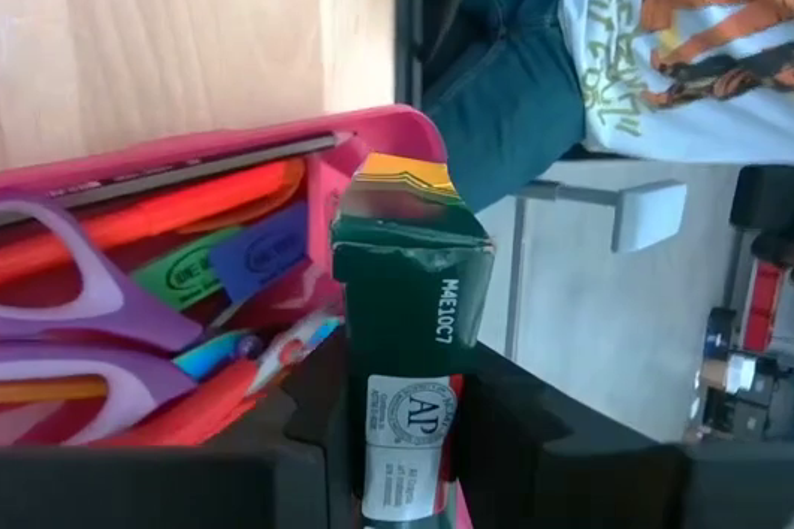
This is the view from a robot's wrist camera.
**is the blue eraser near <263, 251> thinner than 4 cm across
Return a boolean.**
True

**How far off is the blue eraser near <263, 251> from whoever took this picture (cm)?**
~17.7 cm

